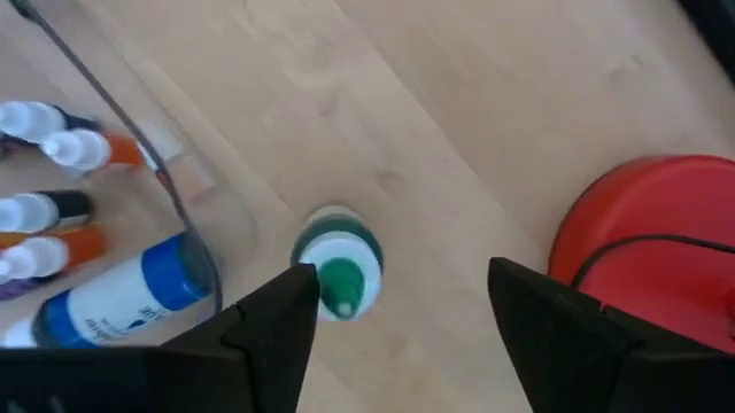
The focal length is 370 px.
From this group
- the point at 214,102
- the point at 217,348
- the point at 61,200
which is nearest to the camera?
the point at 217,348

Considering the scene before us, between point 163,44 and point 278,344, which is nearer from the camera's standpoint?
point 278,344

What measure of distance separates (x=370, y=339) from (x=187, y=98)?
0.183 m

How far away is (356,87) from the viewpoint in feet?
0.732

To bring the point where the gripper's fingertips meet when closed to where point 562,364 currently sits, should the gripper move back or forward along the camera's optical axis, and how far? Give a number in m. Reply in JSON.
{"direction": "back", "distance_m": 0.036}

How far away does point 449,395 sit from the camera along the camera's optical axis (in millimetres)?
247

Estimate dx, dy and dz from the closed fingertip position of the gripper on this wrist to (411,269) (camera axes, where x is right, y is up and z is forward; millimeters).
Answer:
(17, -20, 127)

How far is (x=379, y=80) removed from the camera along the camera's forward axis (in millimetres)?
224

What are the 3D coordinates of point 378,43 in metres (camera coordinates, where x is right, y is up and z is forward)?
(0.006, 0.099, 0.222)

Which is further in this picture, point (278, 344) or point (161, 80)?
point (161, 80)

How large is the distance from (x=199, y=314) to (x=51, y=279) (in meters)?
0.081

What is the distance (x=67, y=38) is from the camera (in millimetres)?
201

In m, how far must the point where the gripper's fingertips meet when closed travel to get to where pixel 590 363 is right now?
0.053

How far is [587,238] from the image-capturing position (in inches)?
8.25

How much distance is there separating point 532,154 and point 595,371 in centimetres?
19.5

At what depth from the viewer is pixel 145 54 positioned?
0.208m

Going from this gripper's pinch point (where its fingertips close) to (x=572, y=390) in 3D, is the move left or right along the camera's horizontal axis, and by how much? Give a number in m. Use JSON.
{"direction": "right", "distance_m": 0.028}

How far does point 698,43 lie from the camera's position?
0.769 feet

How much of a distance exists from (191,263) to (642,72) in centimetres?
29.8

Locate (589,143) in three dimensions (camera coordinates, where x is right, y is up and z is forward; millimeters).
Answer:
(143, 42, 238)

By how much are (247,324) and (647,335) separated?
0.225 ft

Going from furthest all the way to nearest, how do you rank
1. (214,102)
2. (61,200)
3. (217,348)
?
(214,102), (61,200), (217,348)

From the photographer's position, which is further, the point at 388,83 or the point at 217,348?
the point at 388,83

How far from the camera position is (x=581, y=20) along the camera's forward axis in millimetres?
231

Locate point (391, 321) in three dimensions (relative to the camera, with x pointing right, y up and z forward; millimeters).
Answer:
(14, -73, 239)

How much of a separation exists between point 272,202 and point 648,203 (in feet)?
0.699

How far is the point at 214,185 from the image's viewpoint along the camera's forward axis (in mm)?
218
